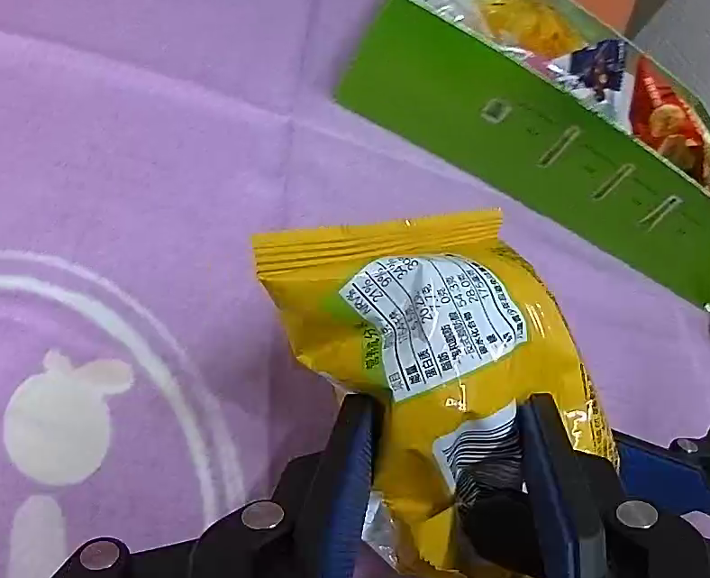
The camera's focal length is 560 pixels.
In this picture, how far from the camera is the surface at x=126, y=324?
Approx. 15.9 centimeters.
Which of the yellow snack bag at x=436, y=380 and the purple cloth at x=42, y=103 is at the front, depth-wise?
The yellow snack bag.
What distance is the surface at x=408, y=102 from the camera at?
Approx. 25.9 centimeters.
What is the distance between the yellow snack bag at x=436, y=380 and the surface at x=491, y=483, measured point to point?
Approx. 2.5 centimeters.
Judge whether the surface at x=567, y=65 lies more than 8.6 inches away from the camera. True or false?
True.
